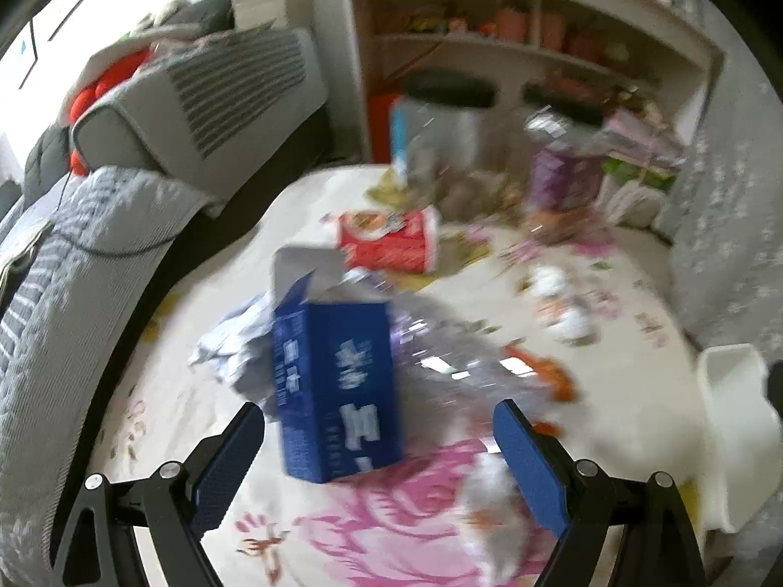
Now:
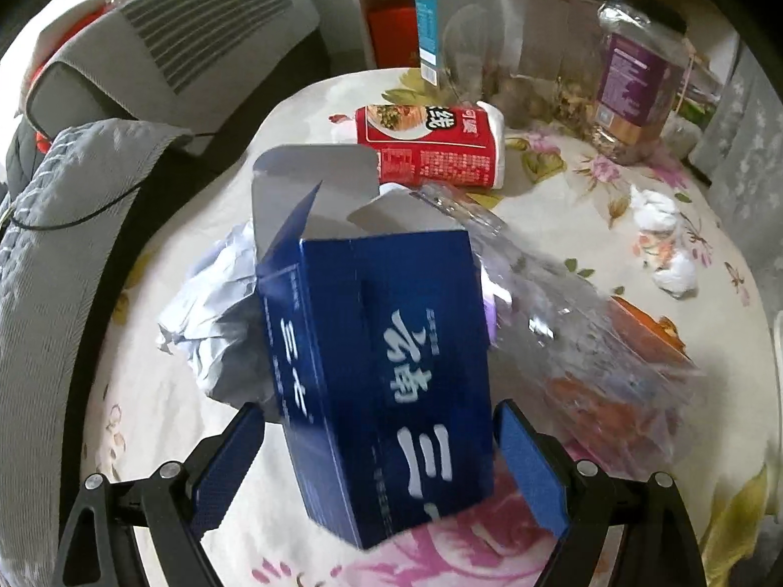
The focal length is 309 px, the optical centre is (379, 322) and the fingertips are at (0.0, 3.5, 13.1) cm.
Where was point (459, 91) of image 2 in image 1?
[420, 194]
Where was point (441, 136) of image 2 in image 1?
[393, 237]
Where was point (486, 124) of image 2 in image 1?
[424, 228]
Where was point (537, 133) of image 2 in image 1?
[477, 225]
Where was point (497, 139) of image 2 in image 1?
[432, 238]
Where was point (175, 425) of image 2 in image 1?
[191, 420]
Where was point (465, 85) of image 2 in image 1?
[422, 191]
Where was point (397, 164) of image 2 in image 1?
[363, 255]
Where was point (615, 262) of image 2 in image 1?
[520, 321]
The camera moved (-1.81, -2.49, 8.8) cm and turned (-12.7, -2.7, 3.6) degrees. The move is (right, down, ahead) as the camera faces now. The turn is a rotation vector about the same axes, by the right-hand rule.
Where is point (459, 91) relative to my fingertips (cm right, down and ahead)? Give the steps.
Same point in image 1: (420, 194)
Lens distortion: too large to triangulate
Depth ~ 18.7 cm
Right of the camera ~ 6.3 cm
Down from the camera ~ -18.3 cm
From the fingertips = (right, down, depth) - fingertips = (6.3, -18.3, 18.7) - (0.0, 3.5, 13.1) = (6.3, -21.8, 5.6) cm
Between the fingers? no
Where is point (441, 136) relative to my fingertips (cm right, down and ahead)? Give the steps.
Same point in image 1: (393, 237)
Lens distortion: too large to triangulate
Depth ~ 15.1 cm
Right of the camera ~ 3.6 cm
Down from the camera ~ -10.7 cm
From the fingertips = (right, down, depth) - fingertips = (3.6, -10.7, 15.1) - (0.0, 3.5, 13.1) = (3.6, -14.2, 2.0) cm
Between the fingers? no
